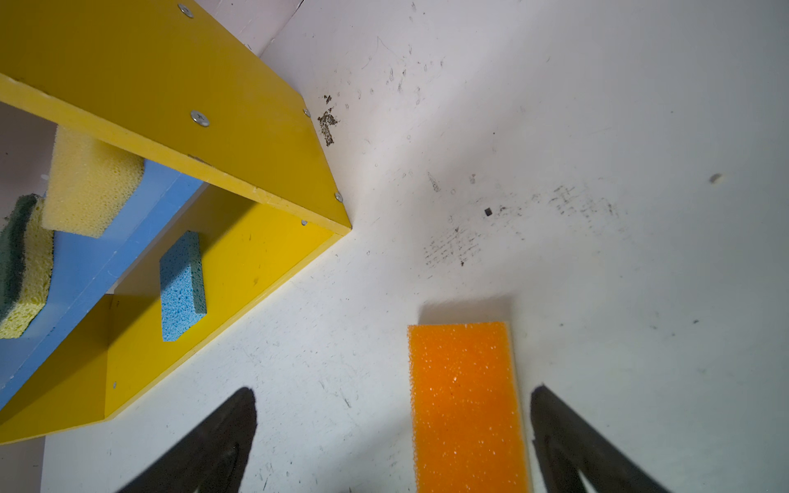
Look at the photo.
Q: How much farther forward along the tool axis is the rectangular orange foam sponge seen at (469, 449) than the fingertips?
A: 37 mm
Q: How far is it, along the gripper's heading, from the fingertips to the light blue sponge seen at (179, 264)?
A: 258 mm
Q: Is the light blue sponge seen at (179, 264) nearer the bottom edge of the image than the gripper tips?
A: no
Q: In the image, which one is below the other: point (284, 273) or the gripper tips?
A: the gripper tips
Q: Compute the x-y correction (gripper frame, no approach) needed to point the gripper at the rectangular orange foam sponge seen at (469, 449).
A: 46 mm to the right; 93 mm down
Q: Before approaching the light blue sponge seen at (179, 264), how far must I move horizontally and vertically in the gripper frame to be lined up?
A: 291 mm to the left; 102 mm down
